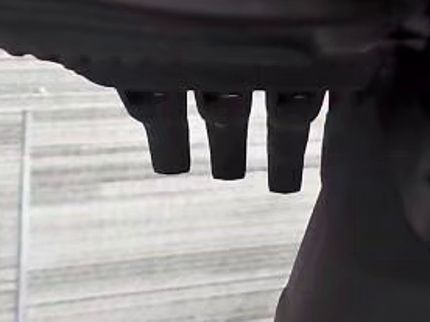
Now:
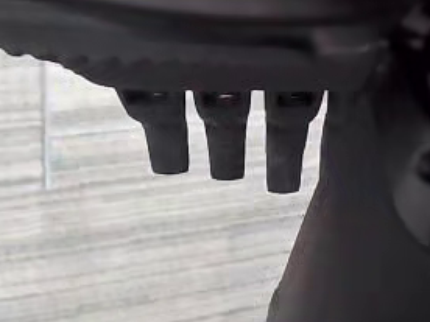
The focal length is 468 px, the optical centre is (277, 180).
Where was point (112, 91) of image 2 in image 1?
moved
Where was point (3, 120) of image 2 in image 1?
moved
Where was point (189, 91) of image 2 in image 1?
on the gripper
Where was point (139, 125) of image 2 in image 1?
moved
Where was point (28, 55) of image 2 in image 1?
on the gripper
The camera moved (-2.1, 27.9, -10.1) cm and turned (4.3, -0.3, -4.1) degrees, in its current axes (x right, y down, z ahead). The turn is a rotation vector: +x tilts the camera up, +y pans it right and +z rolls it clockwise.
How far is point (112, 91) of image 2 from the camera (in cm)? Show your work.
Same point in image 1: it moved, so can't triangulate
Estimated depth ≈ 6.5 cm
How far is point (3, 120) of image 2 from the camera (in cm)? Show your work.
Same point in image 1: it moved, so can't triangulate
Estimated depth ≈ 6.4 cm
